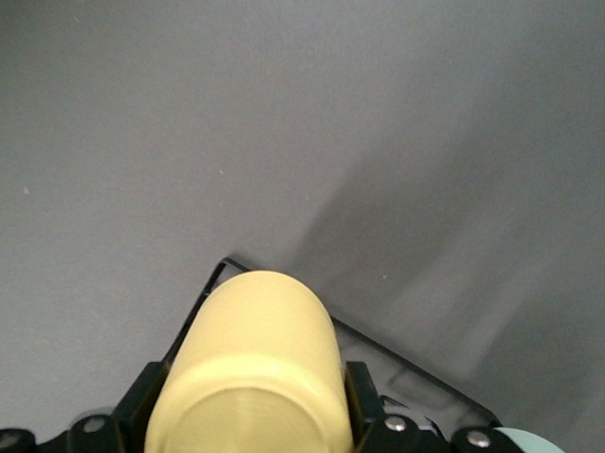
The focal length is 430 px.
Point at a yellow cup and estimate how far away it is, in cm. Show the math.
Location: (249, 423)
Edge pixels: (164, 386), (342, 386)
Apparent span = 342 - 164 = 178 px
True span ≈ 5.3 cm
Depth = focal length · true span / apparent span = 430 · 5.3 / 178 = 12.8 cm
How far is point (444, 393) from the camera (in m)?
0.305
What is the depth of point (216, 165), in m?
0.291
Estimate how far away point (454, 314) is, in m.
0.298
